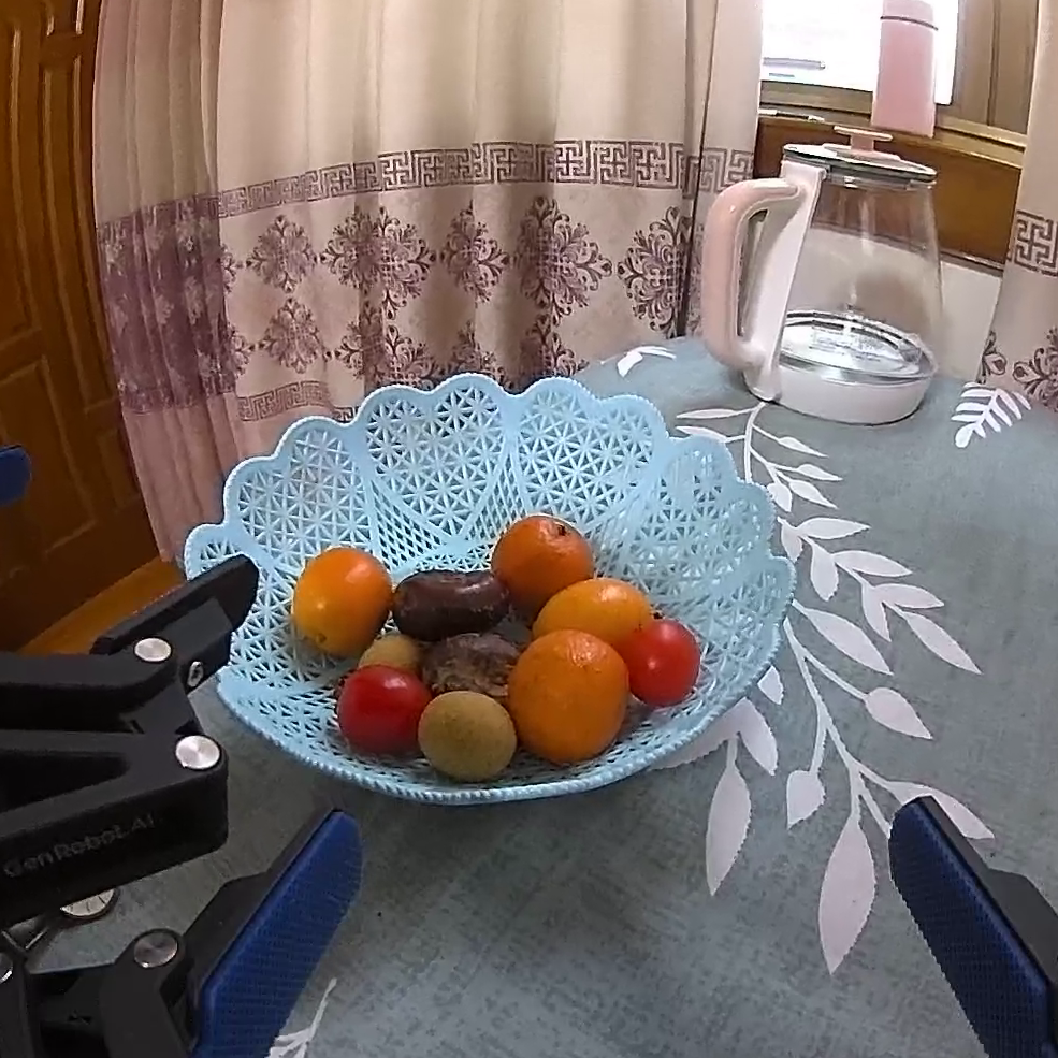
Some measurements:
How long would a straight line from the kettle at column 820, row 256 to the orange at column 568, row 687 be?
Roughly 13.8 in

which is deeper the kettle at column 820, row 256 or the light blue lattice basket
The kettle

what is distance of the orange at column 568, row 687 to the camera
Roughly 7.3 in

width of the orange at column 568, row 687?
Roughly 1.4 in

